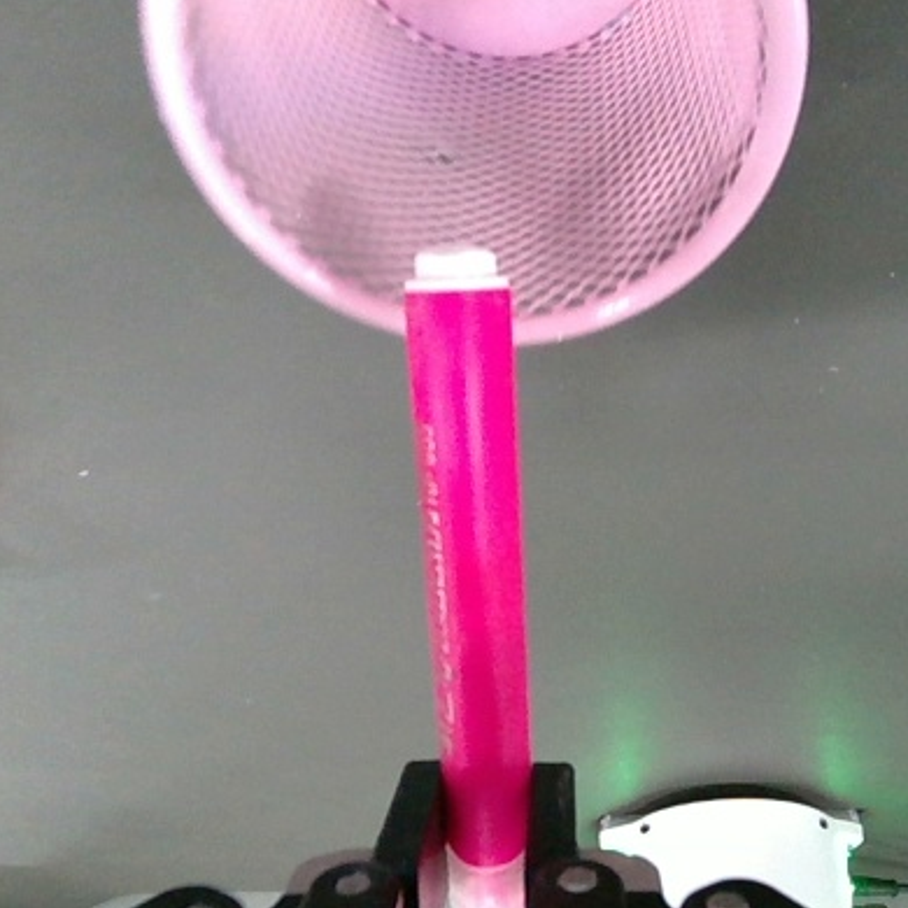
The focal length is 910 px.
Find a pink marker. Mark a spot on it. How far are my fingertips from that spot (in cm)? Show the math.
Where the fingertips would meet: pixel (490, 854), depth ≈ 16.4 cm
Pink marker: pixel (459, 317), depth ≈ 11.7 cm
Ahead = object depth − fingertip depth = 11.7 − 16.4 = -4.7 cm
Right of the fingertips ≈ -0.1 cm
Down from the fingertips ≈ -8.7 cm
Distance = √(ahead² + right² + down²) = √((-4.7)² + (-0.1)² + (-8.7)²) = 9.9 cm
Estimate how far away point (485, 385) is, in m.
0.121
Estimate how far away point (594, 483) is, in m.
0.346
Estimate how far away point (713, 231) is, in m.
0.142
